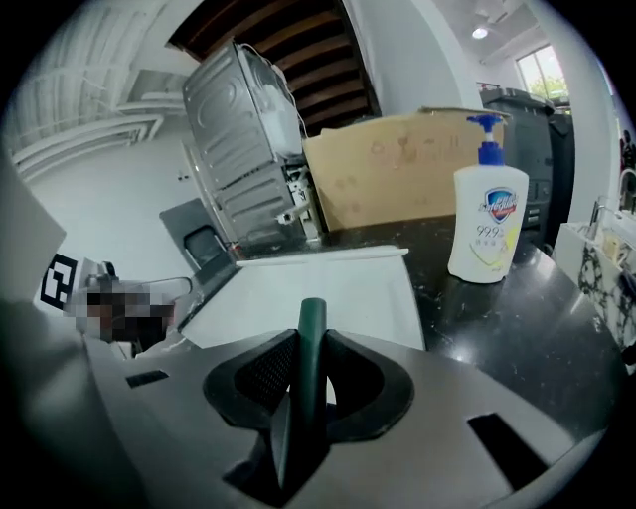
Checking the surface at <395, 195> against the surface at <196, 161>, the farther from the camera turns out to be the surface at <196, 161>.
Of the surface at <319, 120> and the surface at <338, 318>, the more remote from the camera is the surface at <319, 120>.
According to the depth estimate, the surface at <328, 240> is forty-one centimetres from the camera.
